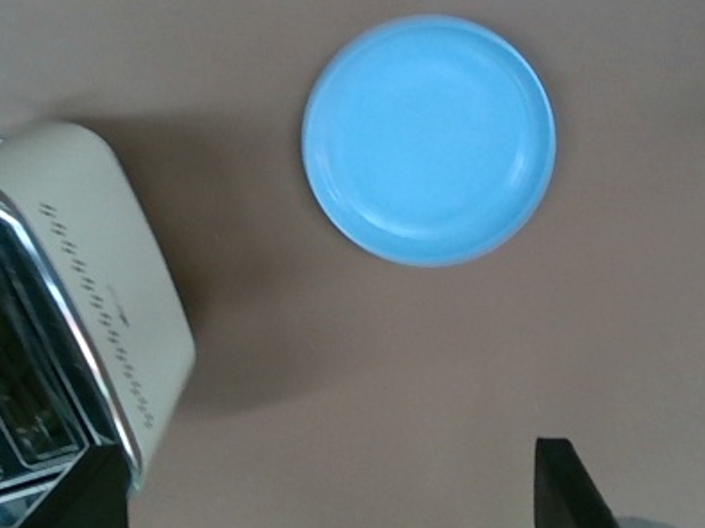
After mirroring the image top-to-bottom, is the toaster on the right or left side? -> left
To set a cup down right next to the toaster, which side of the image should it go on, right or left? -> left
